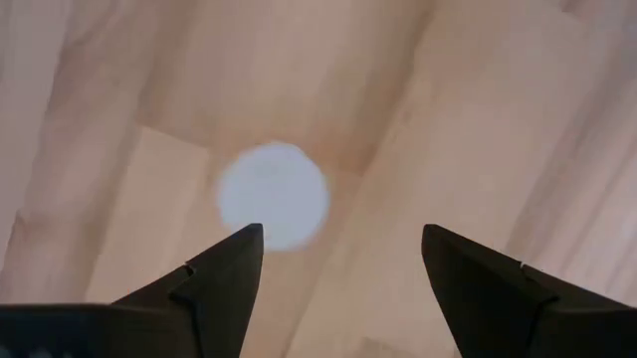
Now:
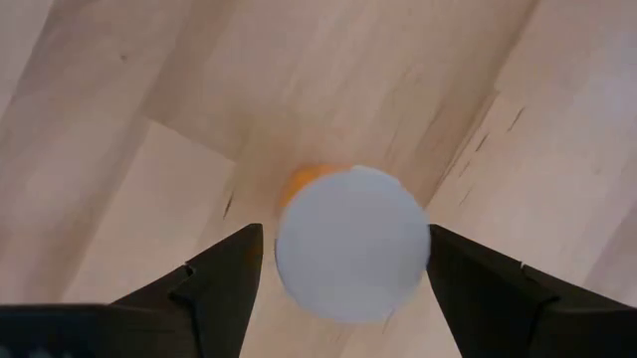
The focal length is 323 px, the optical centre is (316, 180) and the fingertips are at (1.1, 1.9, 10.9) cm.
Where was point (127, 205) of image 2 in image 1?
[132, 194]
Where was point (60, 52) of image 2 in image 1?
[71, 82]
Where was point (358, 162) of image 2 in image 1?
[305, 142]
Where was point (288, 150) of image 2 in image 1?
[249, 137]
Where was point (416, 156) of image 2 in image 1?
[351, 134]
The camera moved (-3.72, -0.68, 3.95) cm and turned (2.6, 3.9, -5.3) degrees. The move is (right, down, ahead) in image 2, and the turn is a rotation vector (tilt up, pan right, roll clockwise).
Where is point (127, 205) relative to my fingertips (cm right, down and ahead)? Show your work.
In image 1: (132, 194)
Lens distortion: small
Corrected for the turn = (132, 194) rotated by (-2.6, -3.9, 5.3) degrees = (100, 191)
Parallax in x = 100 − 127 = -27 px
Pixels from centre = 100 − 316 = -216 px
Depth = (focal length × move right − pixels from centre × move ahead) / parallax = (323 × (-3.72) − (-216) × 3.95) / (-27) = (-1201.56 − (-853.2)) / (-27) = -348.36 / (-27) = 12.9 cm
Right of the camera = (x − centre x) × depth / focal length = (127 − 316) × 12.9 / 323 = -7.5 cm
Down from the camera = (y − centre y) × depth / focal length = (205 − 180) × 12.9 / 323 = 1.0 cm
From the fingertips = (right, down, depth) − fingertips = (-7.5, 1.0, 12.9) − (1.1, 1.9, 10.9) = (-8.6, -0.9, 2.0) cm
Between the fingers? no
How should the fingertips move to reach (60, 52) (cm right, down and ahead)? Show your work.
In image 1: (71, 82)
Lens distortion: small
Corrected for the turn = (71, 82) rotated by (-2.6, -3.9, 5.3) degrees = (49, 69)
Parallax in y = 69 − 52 = 17 px
Pixels from centre = 69 − 180 = -111 px
Depth = (focal length × move down − pixels from centre × move ahead) / parallax = (323 × (-0.68) − (-111) × 3.95) / 17 = (-219.64 − (-438.45)) / 17 = 218.81 / 17 = 12.9 cm
Right of the camera ≈ -10.4 cm
Down from the camera ≈ -5.2 cm
From the fingertips = (right, down, depth) − fingertips = (-10.4, -5.2, 12.9) − (1.1, 1.9, 10.9) = (-11.5, -7.1, 2.0) cm
Between the fingers? no
